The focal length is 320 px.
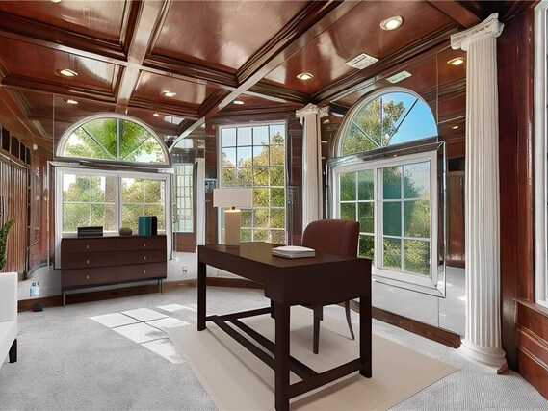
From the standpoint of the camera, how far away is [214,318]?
2.96 m

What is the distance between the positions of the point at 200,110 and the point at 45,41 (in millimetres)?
2235

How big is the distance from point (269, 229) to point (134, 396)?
121 inches

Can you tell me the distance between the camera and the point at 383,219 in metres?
3.70

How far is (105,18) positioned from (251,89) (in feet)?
5.83

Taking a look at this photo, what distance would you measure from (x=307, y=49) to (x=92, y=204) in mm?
3526

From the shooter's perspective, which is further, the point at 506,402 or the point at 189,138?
the point at 189,138

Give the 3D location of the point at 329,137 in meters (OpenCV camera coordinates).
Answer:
(0.76, -0.92, 4.34)

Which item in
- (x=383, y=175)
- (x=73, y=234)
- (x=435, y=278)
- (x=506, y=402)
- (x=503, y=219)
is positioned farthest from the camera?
(x=73, y=234)

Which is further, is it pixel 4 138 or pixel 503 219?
pixel 4 138

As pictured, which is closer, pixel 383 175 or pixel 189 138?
pixel 383 175

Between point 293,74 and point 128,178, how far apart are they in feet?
9.25

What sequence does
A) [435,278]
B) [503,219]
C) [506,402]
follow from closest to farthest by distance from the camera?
[506,402] → [503,219] → [435,278]

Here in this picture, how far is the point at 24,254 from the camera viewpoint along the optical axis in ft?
12.8

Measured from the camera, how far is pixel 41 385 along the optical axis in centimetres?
214

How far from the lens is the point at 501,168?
97.0 inches

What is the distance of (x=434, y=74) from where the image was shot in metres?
3.00

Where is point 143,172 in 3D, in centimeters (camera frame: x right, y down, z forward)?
(-196, -49, 483)

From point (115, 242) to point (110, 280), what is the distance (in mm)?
501

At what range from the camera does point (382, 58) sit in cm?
335

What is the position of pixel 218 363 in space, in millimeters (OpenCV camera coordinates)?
(-419, 1185, 2415)

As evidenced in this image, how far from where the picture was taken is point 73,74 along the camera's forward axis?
12.2 ft

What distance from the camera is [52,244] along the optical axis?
4.15 meters
